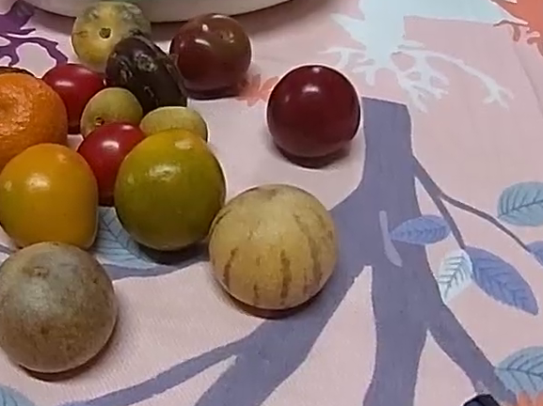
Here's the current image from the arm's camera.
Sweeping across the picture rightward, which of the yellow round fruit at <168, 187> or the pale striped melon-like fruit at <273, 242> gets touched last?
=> the pale striped melon-like fruit
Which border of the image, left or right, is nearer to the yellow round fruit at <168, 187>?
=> left
